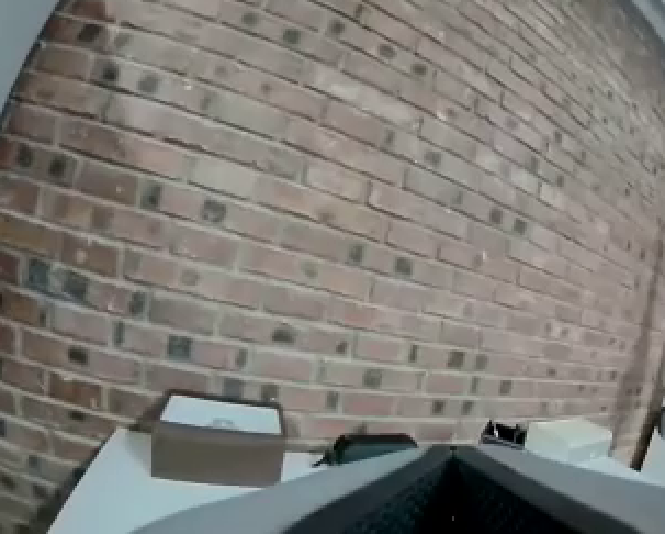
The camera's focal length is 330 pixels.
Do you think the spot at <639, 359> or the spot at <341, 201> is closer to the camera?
spot at <341, 201>
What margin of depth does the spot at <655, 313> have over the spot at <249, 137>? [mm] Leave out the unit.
316
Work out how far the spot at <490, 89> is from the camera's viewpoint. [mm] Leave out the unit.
674
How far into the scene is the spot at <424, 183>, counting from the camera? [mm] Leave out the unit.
653
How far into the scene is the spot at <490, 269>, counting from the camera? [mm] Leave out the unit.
700
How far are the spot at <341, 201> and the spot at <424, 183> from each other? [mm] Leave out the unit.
178
